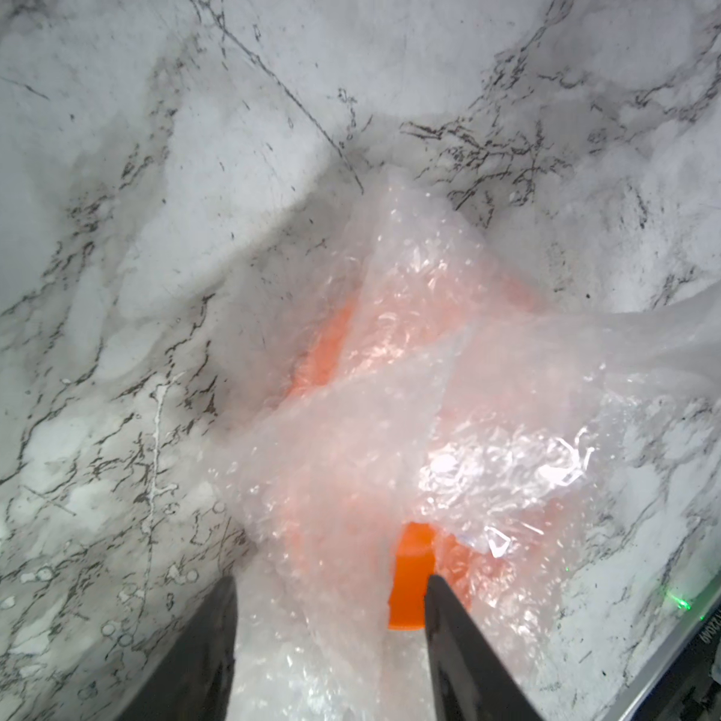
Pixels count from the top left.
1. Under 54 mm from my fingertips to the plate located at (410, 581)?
No
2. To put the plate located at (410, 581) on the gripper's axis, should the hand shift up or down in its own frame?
Down
